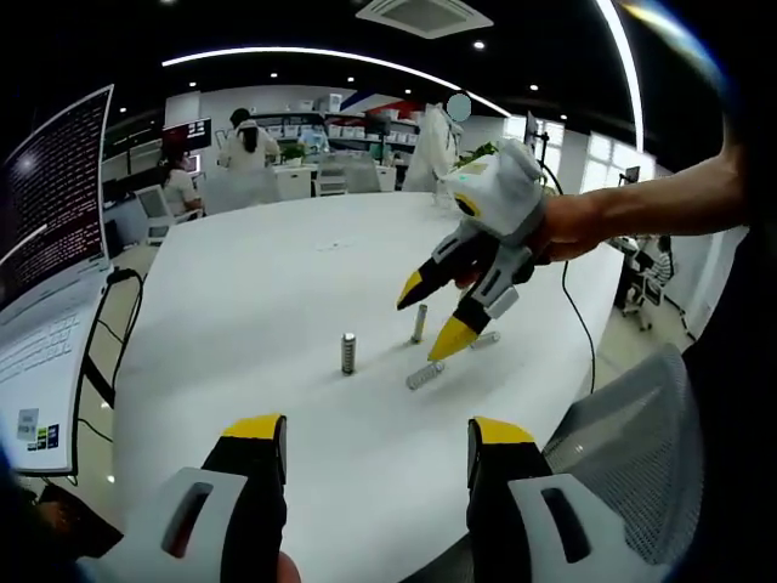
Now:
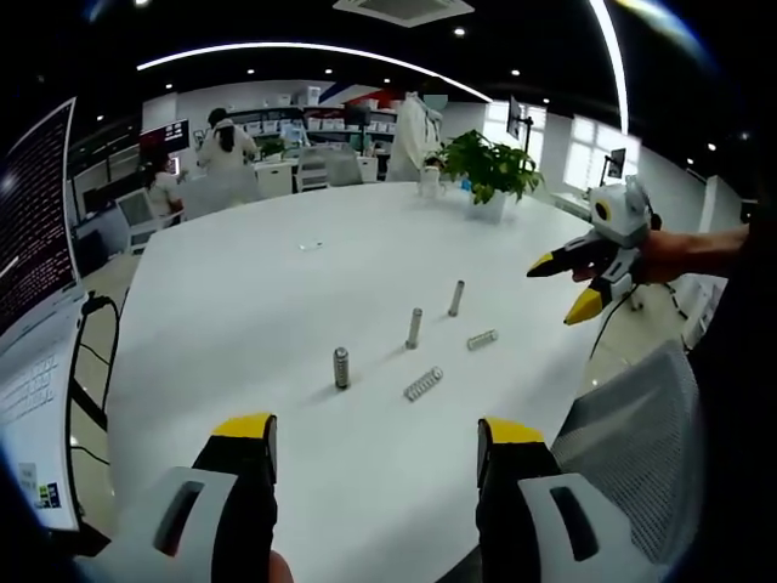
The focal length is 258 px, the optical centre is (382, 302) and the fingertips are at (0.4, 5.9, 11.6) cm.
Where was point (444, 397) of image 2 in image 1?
[445, 390]
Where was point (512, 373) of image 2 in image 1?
[511, 373]
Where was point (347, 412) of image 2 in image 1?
[352, 397]
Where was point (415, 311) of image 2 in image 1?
[421, 307]
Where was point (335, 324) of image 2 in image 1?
[345, 318]
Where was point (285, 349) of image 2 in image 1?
[296, 338]
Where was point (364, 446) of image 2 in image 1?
[365, 428]
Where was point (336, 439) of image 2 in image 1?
[339, 420]
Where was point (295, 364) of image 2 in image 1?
[304, 352]
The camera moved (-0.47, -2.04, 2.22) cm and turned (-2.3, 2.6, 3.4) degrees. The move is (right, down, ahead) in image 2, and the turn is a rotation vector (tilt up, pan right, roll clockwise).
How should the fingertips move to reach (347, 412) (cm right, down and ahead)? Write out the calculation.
In image 1: (352, 397)
Lens distortion: too large to triangulate
Depth by eye ≈ 25.3 cm
Right of the camera ≈ -3.6 cm
Down from the camera ≈ 11.6 cm
From the fingertips = (right, down, depth) - fingertips = (-3.6, 11.6, 25.3) - (0.4, 5.9, 11.6) = (-4.0, 5.7, 13.7) cm
If I closed now, would that point be between the fingertips? no
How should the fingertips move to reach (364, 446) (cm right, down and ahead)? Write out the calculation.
In image 1: (365, 428)
Lens distortion: too large to triangulate
Depth by eye ≈ 22.2 cm
Right of the camera ≈ -1.7 cm
Down from the camera ≈ 13.9 cm
From the fingertips = (right, down, depth) - fingertips = (-1.7, 13.9, 22.2) - (0.4, 5.9, 11.6) = (-2.1, 8.0, 10.6) cm
If I closed now, would that point be between the fingertips? no
